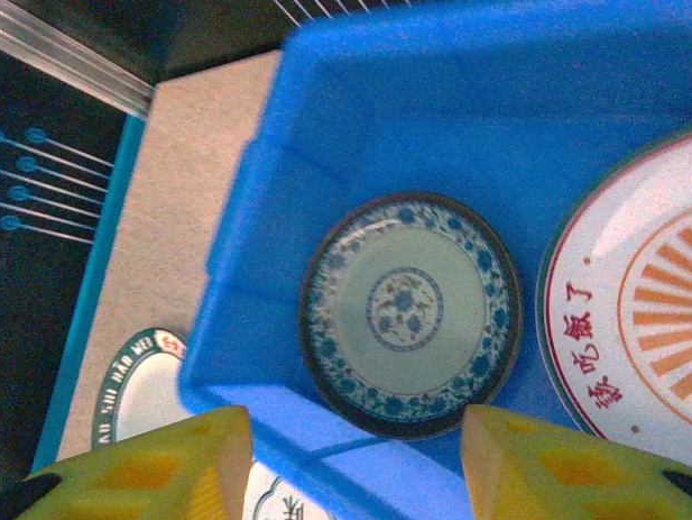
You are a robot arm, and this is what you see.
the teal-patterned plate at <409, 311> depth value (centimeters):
27.9
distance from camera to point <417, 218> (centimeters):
28.2
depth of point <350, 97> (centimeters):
29.6
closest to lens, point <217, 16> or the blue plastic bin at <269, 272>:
blue plastic bin at <269, 272>
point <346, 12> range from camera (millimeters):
373
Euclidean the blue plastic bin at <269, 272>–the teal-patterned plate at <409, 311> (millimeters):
94
